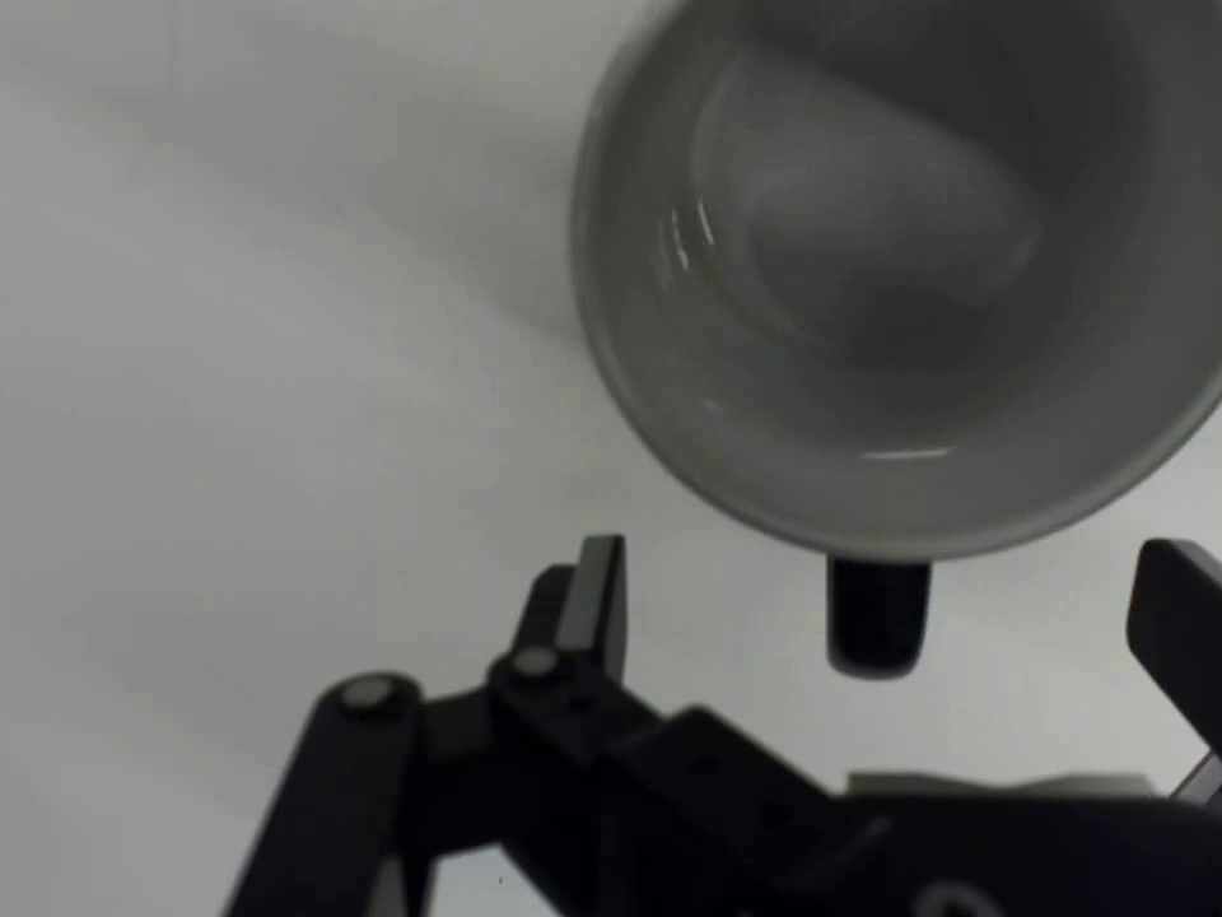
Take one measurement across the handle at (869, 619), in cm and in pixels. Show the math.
Physical size ≈ 1.8 cm
Endpoints: (826, 616), (925, 623)
Size in pixels = √((925 - 826)² + (623 - 616)²) = 99 px
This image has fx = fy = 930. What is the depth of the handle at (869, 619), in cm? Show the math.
Distance from the camera = focal length · physical size / size in pixels = 930 · 1.8 / 99 = 16.9 cm
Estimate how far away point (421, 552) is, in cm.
25.3
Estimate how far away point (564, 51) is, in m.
0.20
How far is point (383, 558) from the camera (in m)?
0.26
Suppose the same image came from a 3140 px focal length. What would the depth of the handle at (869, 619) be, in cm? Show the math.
Distance from the camera = focal length · physical size / size in pixels = 3140 · 1.8 / 99 = 57.1 cm
